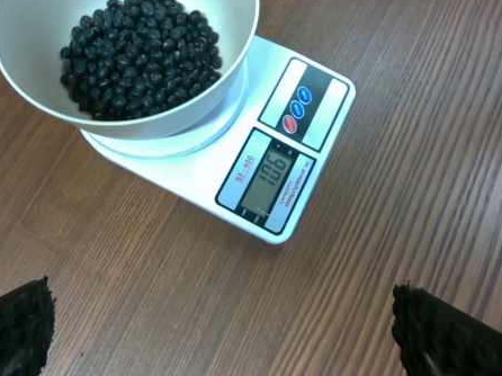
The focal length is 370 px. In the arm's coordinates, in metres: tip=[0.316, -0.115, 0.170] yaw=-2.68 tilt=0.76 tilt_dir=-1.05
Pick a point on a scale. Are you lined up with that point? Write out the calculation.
Scale: pixel (239, 163)
Going straight down, the gripper lands at: (243, 294)
Gap right in the picture ≈ -0.003 m
Gap up in the picture ≈ 0.094 m
Picture right, in the arm's axes = (cos(yaw), sin(yaw)) = (cos(-2.68), sin(-2.68)) = (-0.895, -0.445)
Picture up, in the arm's axes = (-sin(yaw), cos(yaw)) = (0.445, -0.895)
Move = gap right * picture right + gap up * picture up = -0.003 * (-0.895, -0.445) + 0.094 * (0.445, -0.895) = (0.045, -0.083) m
Goal = tip + move = (0.316, -0.115) + (0.045, -0.083) = (0.361, -0.198) m
Length of the move = sqrt(0.045^2 + (-0.083)^2) = 0.094 m
Lined up (within 0.02 m)? 0.094 >= 0.02, so no
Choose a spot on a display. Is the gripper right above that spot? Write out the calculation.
Display: pixel (257, 202)
Going straight down, the gripper lands at: (243, 294)
Gap right in the picture ≈ 0.010 m
Gap up in the picture ≈ 0.065 m
Picture right, in the arm's axes = (cos(yaw), sin(yaw)) = (cos(-2.68), sin(-2.68)) = (-0.895, -0.445)
Picture up, in the arm's axes = (-sin(yaw), cos(yaw)) = (0.445, -0.895)
Move = gap right * picture right + gap up * picture up = 0.010 * (-0.895, -0.445) + 0.065 * (0.445, -0.895) = (0.020, -0.063) m
Goal = tip + move = (0.316, -0.115) + (0.020, -0.063) = (0.336, -0.178) m
Length of the move = sqrt(0.020^2 + (-0.063)^2) = 0.066 m
Lined up (within 0.02 m)? 0.066 >= 0.02, so no
